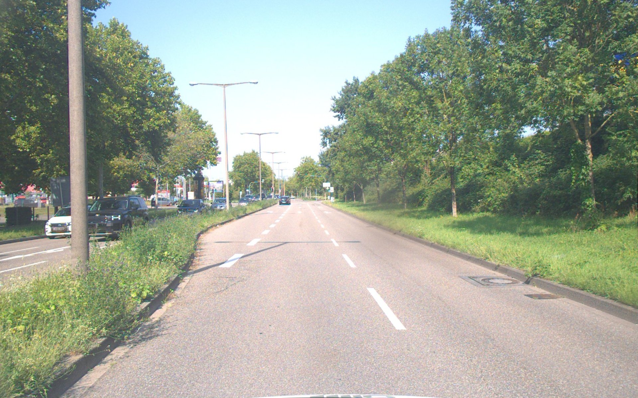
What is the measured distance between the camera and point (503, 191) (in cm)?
2682

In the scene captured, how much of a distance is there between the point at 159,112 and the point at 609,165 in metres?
30.4

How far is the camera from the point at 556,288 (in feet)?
29.3

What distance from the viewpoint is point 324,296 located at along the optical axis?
8456mm

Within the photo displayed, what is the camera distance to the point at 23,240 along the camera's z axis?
80.8ft

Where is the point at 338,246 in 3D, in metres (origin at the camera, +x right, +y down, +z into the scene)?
(0.48, 1.62, 17.99)

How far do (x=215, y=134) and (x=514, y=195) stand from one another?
50.2 meters

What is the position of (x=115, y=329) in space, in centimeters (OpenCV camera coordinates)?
(-209, 128, 538)

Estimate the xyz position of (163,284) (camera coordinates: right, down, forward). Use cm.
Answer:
(-240, 127, 804)

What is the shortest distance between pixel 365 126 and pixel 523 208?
65.3 feet

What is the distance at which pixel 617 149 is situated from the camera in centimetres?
1402

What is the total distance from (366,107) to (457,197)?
11.6m

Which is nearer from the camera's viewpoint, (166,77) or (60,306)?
(60,306)

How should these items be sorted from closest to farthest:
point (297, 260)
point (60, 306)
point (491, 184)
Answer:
1. point (60, 306)
2. point (297, 260)
3. point (491, 184)

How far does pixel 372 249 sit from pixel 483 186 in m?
20.4

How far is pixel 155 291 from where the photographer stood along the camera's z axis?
25.4 feet

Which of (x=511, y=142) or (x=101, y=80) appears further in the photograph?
(x=511, y=142)

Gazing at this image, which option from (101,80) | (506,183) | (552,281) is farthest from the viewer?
(506,183)

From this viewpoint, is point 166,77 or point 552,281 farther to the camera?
point 166,77

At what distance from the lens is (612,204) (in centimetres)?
1938

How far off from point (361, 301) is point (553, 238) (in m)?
8.45

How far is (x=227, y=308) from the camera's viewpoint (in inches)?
297

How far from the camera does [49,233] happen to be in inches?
997
